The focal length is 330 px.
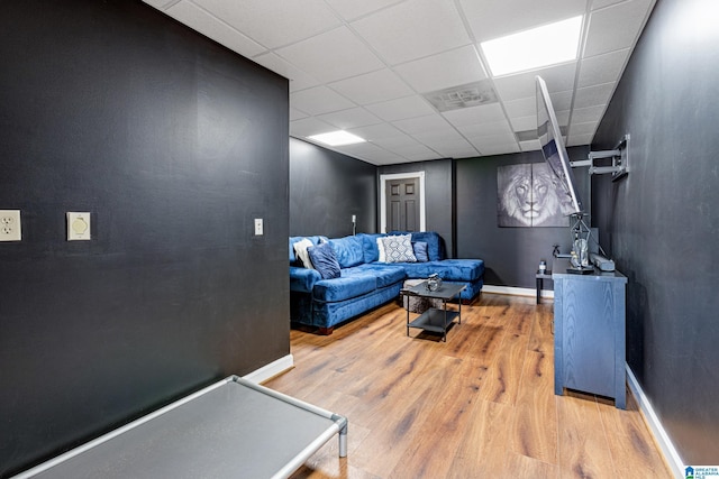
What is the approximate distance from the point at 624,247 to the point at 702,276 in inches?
59.1

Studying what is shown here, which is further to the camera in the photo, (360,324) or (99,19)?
(360,324)

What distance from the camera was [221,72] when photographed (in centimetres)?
223

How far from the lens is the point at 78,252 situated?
155 cm

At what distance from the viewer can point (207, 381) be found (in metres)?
2.12

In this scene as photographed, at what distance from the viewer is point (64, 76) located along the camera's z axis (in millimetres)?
1509

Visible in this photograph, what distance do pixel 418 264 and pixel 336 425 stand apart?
12.3 feet

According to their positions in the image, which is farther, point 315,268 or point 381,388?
point 315,268

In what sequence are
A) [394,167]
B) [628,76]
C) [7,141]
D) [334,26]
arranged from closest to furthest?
[7,141] < [334,26] < [628,76] < [394,167]

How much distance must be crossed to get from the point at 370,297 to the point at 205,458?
284 cm

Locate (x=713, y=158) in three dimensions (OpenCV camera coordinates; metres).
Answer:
(1.30, -0.30, 1.22)

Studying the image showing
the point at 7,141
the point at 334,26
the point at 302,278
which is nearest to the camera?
the point at 7,141

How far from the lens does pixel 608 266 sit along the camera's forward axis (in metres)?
2.26

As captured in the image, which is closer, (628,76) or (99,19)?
(99,19)

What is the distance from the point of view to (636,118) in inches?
87.3

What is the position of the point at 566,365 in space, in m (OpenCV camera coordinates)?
(1.39, 0.84, 2.21)

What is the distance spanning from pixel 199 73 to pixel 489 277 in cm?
522

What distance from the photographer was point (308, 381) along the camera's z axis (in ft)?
8.05

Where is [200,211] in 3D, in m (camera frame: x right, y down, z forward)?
(-1.00, -0.18, 2.09)

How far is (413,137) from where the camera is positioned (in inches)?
180

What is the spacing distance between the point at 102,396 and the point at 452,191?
548 cm

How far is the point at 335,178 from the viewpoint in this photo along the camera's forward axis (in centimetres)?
548

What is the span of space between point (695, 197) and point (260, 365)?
105 inches
